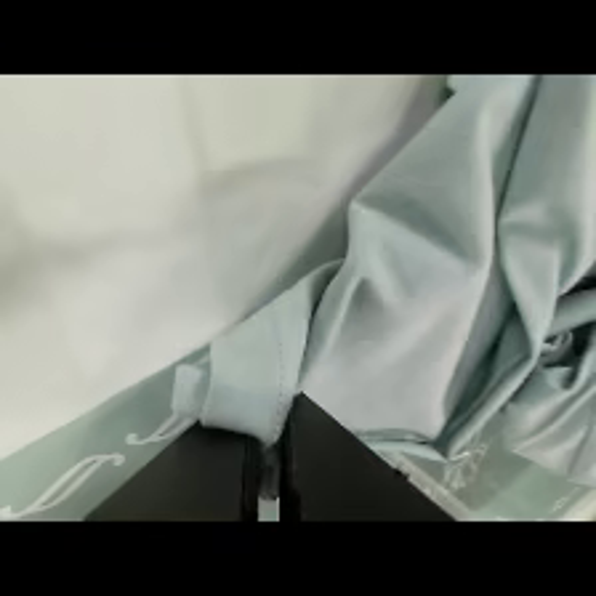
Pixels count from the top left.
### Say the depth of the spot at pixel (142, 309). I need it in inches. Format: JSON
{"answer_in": 6.0}

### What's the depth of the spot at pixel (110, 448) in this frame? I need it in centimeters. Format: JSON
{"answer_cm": 16.6}

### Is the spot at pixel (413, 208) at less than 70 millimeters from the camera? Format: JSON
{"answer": false}

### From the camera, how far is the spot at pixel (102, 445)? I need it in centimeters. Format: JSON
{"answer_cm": 16.5}

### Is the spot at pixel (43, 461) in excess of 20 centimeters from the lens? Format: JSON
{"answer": false}

